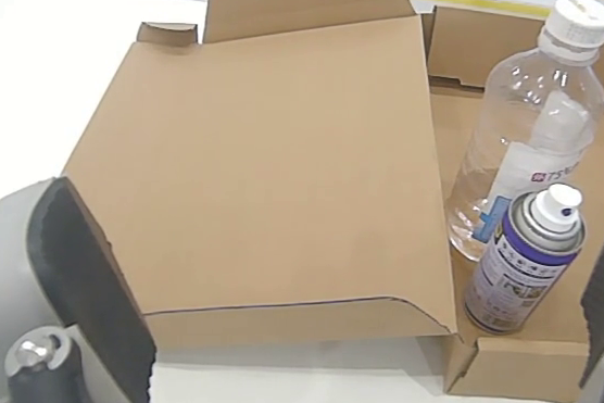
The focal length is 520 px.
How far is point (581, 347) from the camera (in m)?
0.260
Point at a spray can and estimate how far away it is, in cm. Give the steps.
Position in the image: (540, 235)
Endpoints: (493, 239), (560, 275)
Apparent size = √((560 − 493)² + (275 − 239)²) = 76 px
Physical size ≈ 3.9 cm
Distance from the camera = focal length × physical size ÷ apparent size = 520 × 3.9 ÷ 76 = 26.7 cm
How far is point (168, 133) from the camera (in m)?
0.399
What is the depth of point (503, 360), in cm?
26.5
